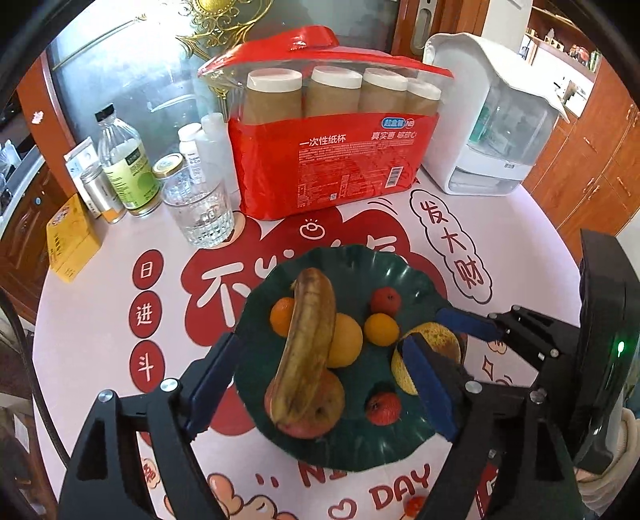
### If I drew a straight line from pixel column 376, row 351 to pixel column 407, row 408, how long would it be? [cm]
7.2cm.

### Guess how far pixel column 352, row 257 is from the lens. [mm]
283mm.

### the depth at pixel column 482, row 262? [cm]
32.4cm.

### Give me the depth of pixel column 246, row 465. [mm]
180mm.

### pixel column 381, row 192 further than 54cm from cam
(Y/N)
N.

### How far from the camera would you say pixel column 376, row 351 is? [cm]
24.4cm.

